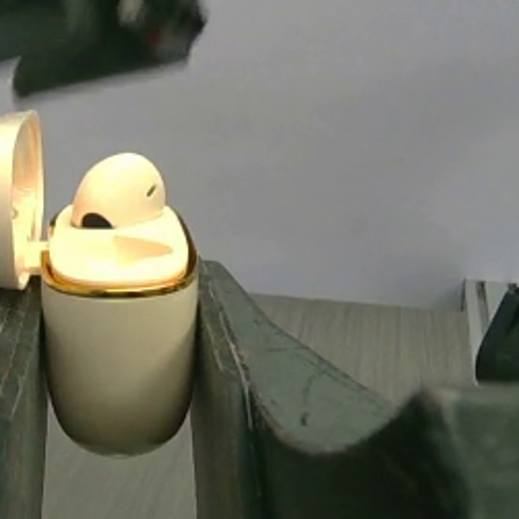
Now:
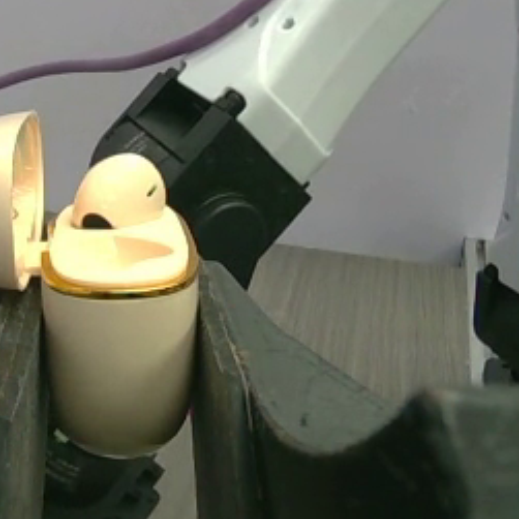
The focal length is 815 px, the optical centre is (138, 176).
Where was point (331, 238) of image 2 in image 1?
[333, 290]
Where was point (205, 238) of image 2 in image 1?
hidden
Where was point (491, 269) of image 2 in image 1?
moved
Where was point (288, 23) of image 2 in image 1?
moved
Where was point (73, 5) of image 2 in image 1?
hidden
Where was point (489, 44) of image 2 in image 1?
[473, 88]
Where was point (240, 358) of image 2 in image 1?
on the gripper
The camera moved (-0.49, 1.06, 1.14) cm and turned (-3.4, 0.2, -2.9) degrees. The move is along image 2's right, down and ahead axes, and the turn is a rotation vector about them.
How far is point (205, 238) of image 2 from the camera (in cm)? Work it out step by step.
Same point in image 1: hidden, so can't triangulate
Depth ≈ 29.8 cm
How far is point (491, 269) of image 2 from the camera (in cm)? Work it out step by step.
Same point in image 1: it moved, so can't triangulate
Depth ≈ 48.1 cm
